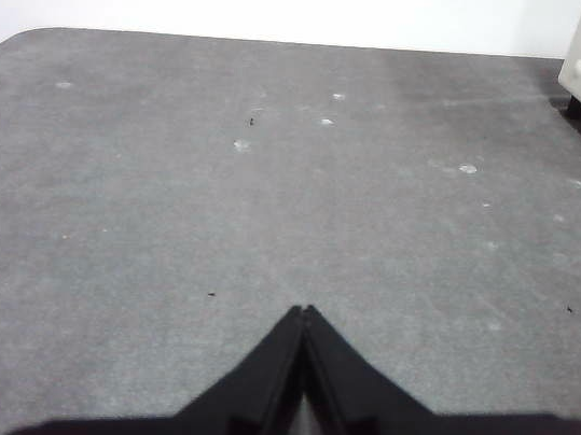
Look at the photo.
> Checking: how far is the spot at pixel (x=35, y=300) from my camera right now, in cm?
It's 28.2 centimetres away.
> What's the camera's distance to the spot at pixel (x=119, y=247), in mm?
Close to 323 millimetres.
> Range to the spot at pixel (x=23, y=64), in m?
Around 0.579 metres.
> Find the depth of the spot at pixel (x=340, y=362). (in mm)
The depth is 96 millimetres.
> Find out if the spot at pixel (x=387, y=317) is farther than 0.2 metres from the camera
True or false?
true
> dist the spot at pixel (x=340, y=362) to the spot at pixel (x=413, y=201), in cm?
It's about 30.6 centimetres.
